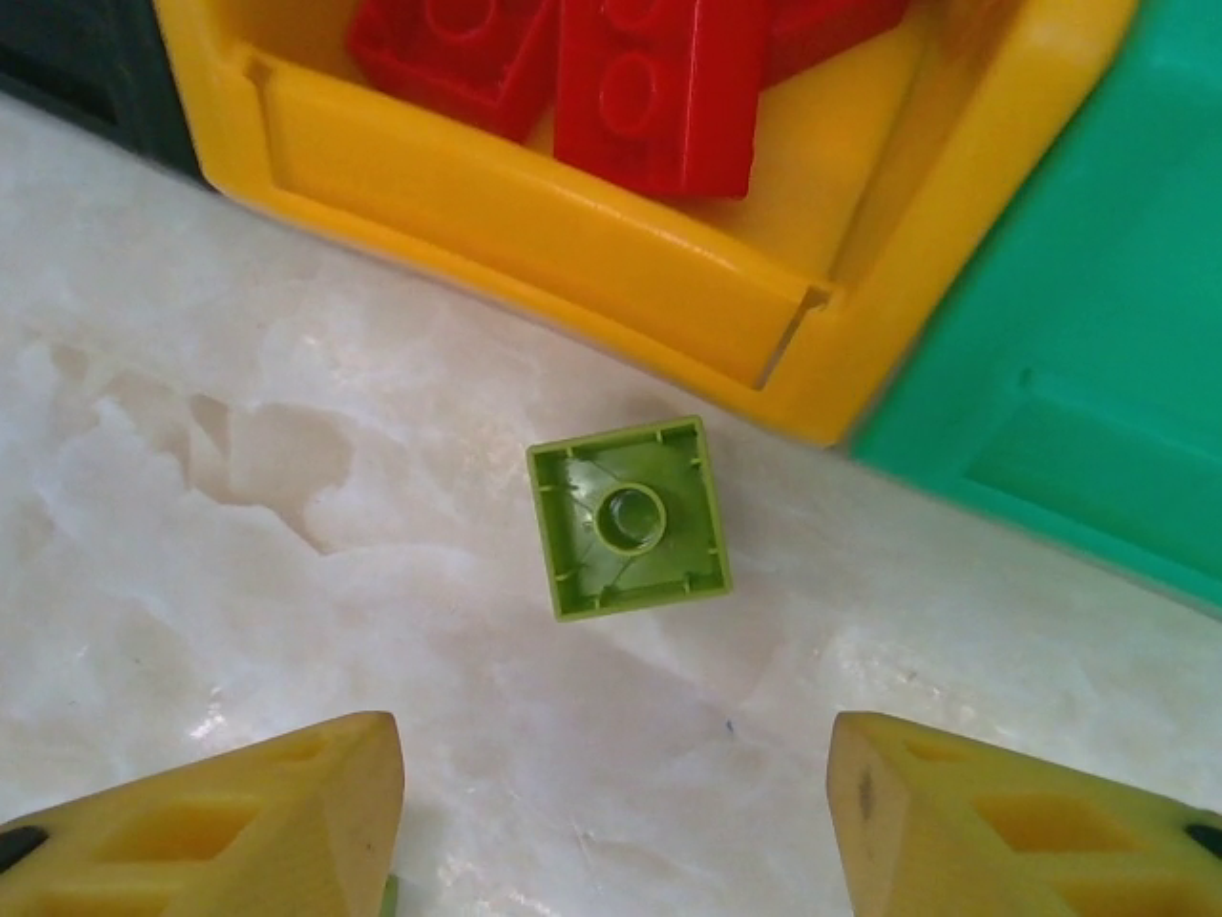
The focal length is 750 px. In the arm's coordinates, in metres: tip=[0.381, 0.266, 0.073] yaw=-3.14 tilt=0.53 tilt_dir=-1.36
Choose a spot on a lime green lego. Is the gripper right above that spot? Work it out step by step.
Lime green lego: at (625, 497)
Going straight down, the gripper lands at: (648, 658)
Offset right in the picture ~ -0.003 m
Offset up in the picture ~ 0.032 m
Picture right, in the arm's axes = (cos(yaw), sin(yaw)) = (cos(-3.14), sin(-3.14)) = (-1.000, -0.002)
Picture up, in the arm's axes = (-sin(yaw), cos(yaw)) = (0.002, -1.000)
Move = offset right * picture right + offset up * picture up = -0.003 * (-1.000, -0.002) + 0.032 * (0.002, -1.000) = (0.003, -0.032) m
Goal = tip + move = (0.381, 0.266) + (0.003, -0.032) = (0.384, 0.234) m
Distance to move = sqrt(0.003**2 + (-0.032)**2) = 0.032 m
Lined up (within 0.02 m)? 0.032 >= 0.02, so no
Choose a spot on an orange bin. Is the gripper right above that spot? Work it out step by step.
Orange bin: at (778, 300)
Going straight down, the gripper lands at: (648, 658)
Offset right in the picture ~ 0.023 m
Offset up in the picture ~ 0.061 m
Picture right, in the arm's axes = (cos(yaw), sin(yaw)) = (cos(-3.14), sin(-3.14)) = (-1.000, -0.002)
Picture up, in the arm's axes = (-sin(yaw), cos(yaw)) = (0.002, -1.000)
Move = offset right * picture right + offset up * picture up = 0.023 * (-1.000, -0.002) + 0.061 * (0.002, -1.000) = (-0.023, -0.061) m
Goal = tip + move = (0.381, 0.266) + (-0.023, -0.061) = (0.358, 0.205) m
Distance to move = sqrt((-0.023)**2 + (-0.061)**2) = 0.065 m
Lined up (within 0.02 m)? 0.065 >= 0.02, so no
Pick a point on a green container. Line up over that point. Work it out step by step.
Green container: at (1054, 402)
Going straight down, the gripper lands at: (648, 658)
Offset right in the picture ~ 0.060 m
Offset up in the picture ~ 0.045 m
Picture right, in the arm's axes = (cos(yaw), sin(yaw)) = (cos(-3.14), sin(-3.14)) = (-1.000, -0.002)
Picture up, in the arm's axes = (-sin(yaw), cos(yaw)) = (0.002, -1.000)
Move = offset right * picture right + offset up * picture up = 0.060 * (-1.000, -0.002) + 0.045 * (0.002, -1.000) = (-0.060, -0.045) m
Goal = tip + move = (0.381, 0.266) + (-0.060, -0.045) = (0.321, 0.221) m
Distance to move = sqrt((-0.060)**2 + (-0.045)**2) = 0.075 m
Lined up before moving (within 0.02 m)? 0.075 >= 0.02, so no
